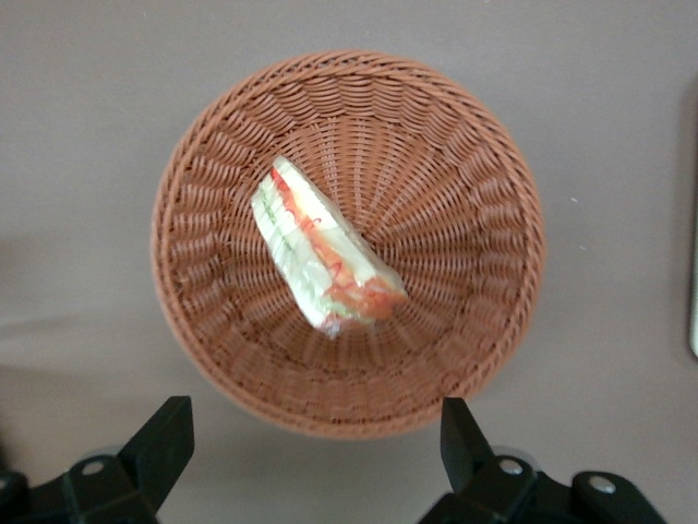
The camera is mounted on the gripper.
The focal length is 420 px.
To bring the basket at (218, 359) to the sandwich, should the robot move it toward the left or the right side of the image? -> right
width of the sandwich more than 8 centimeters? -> no
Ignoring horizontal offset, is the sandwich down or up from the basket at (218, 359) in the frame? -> up
